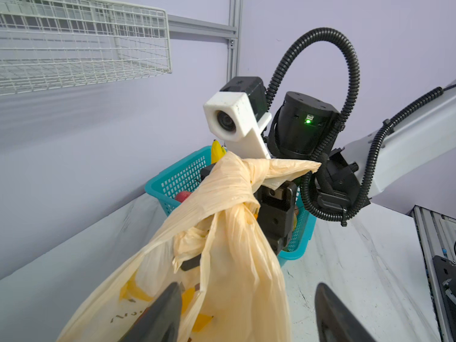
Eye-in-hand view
the knot located at [232, 188] left-right offset from the fingertips (centimetres): 1.1 to the left
Hand cam up/down from the gripper axis for the knot located at [232, 188]: up
forward reach from the jaw tips to the knot located at [232, 188] (centimetres): 6.1
